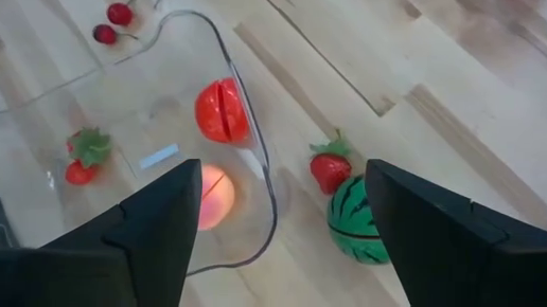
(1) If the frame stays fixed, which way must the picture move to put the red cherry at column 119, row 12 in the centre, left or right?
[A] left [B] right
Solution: B
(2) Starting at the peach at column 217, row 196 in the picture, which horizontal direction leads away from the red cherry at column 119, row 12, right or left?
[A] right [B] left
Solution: A
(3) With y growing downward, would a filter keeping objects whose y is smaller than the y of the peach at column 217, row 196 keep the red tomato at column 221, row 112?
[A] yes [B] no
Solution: A
